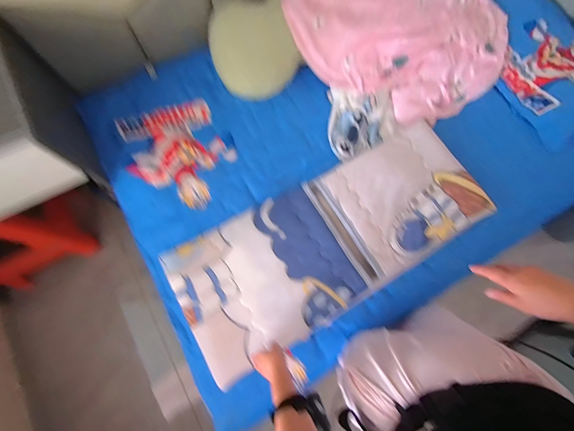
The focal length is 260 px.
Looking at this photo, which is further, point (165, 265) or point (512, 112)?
point (512, 112)

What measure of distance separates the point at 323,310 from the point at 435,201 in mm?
463

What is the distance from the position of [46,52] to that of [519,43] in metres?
1.468

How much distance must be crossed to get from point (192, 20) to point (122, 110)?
1.225 feet

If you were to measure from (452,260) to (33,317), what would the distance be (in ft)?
4.736

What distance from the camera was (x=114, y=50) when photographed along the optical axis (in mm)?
831

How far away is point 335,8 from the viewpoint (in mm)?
827

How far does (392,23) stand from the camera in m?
0.837

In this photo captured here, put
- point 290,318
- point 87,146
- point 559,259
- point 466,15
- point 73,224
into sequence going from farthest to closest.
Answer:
point 559,259 → point 73,224 → point 466,15 → point 87,146 → point 290,318

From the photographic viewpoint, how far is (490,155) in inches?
38.18

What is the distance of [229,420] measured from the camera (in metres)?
0.638

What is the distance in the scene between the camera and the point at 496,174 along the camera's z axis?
0.992m

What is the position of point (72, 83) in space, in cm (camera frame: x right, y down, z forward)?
(-65.9, -40.6, 80.1)

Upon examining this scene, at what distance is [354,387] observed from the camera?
0.425 m

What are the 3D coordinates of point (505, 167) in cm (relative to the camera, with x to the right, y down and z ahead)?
(81.1, -17.9, 96.9)

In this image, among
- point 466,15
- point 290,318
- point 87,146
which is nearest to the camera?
point 290,318

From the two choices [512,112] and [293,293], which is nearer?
[293,293]

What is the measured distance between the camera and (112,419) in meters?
0.906

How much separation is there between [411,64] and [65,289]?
4.909 ft

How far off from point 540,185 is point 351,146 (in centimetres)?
73.3

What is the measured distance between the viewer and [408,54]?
851mm

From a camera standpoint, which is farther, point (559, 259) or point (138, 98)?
point (559, 259)

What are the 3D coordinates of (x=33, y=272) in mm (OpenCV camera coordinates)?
(-963, 216, 990)
